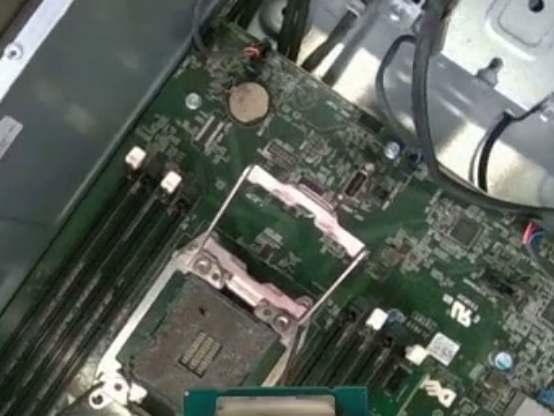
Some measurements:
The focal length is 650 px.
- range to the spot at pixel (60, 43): 0.189 metres
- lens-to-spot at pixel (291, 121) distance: 0.322 metres
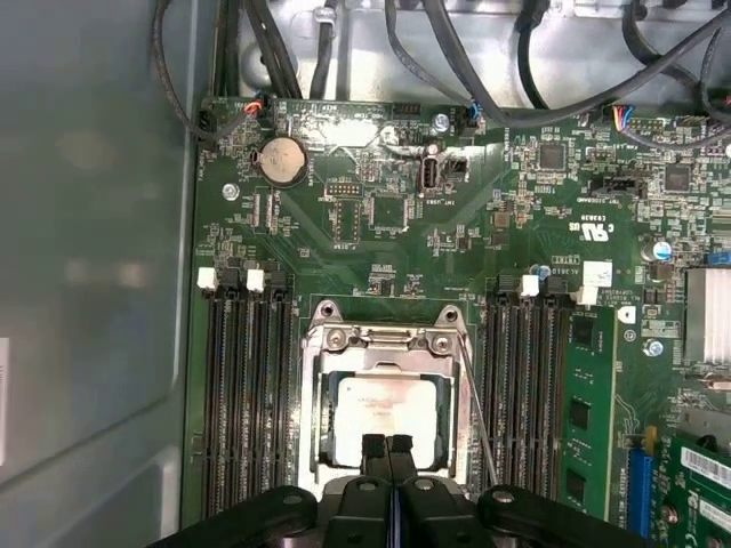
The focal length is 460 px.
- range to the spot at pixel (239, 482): 0.202 metres
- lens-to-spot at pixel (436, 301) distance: 0.205 metres
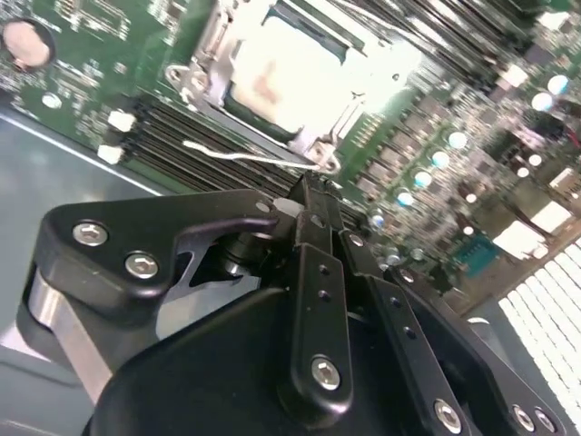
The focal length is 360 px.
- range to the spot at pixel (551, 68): 0.171 metres
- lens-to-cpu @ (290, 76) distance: 0.171 metres
